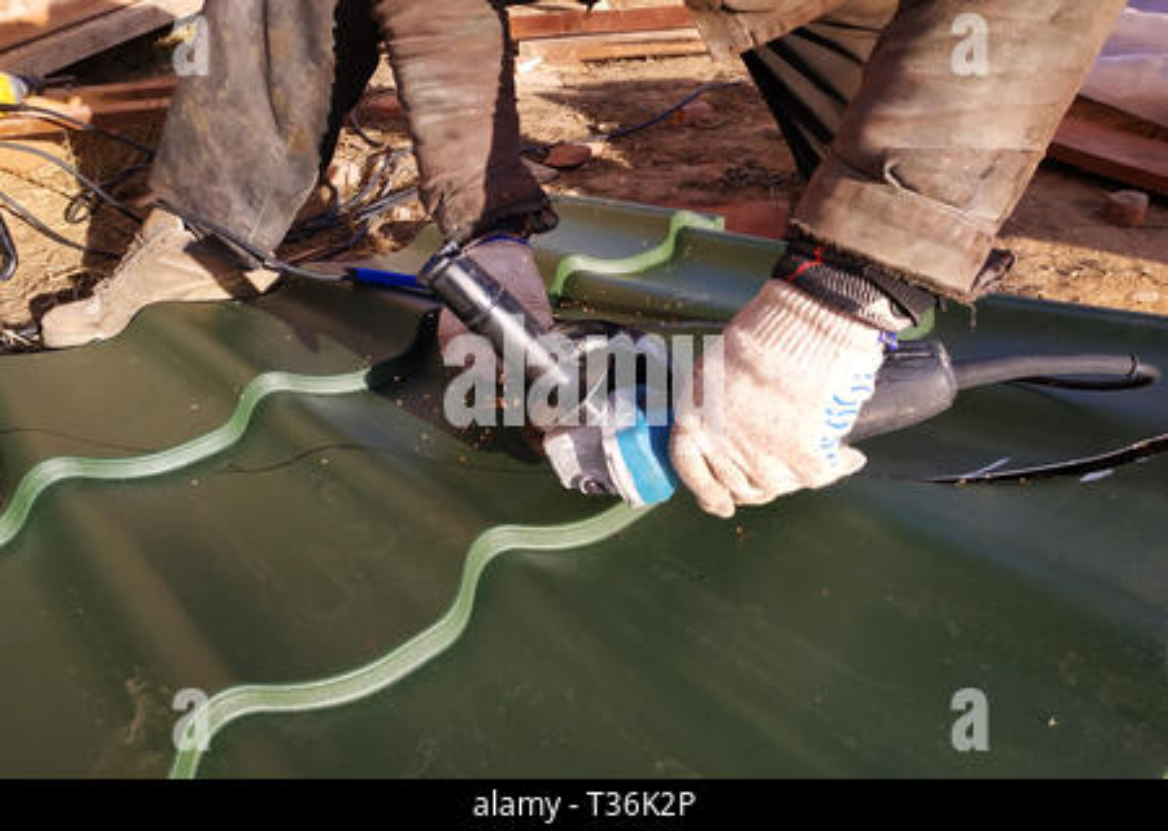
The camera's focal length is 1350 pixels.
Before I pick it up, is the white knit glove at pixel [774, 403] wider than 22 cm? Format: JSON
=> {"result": false}
